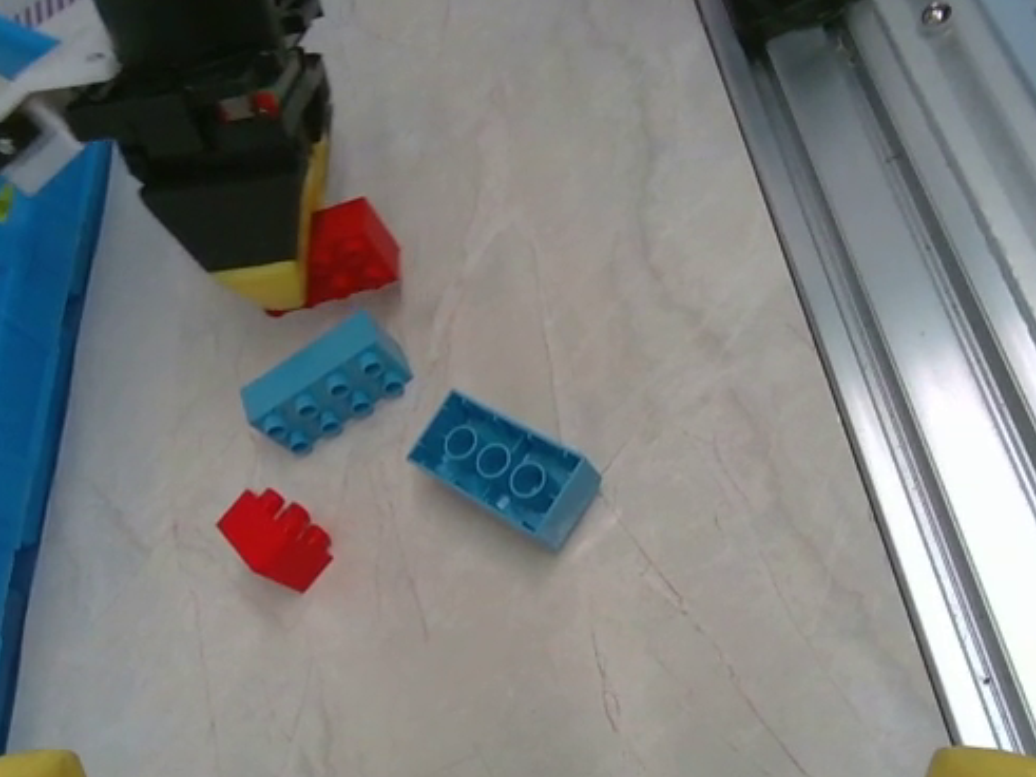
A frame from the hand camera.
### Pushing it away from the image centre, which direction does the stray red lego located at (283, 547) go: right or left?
left

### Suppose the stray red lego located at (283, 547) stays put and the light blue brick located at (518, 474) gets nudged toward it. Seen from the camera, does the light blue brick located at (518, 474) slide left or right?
left

